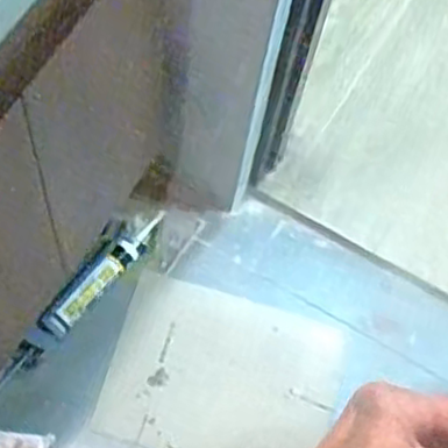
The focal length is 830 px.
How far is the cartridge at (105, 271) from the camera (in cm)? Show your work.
Edge pixels: (162, 210), (42, 331)
Physical size ~ 31.0 cm
Size in pixels = sqrt((162 - 42)**2 + (331 - 210)**2) = 170 px
Depth = focal length * physical size / size in pixels = 830 * 31.0 / 170 = 151.4 cm
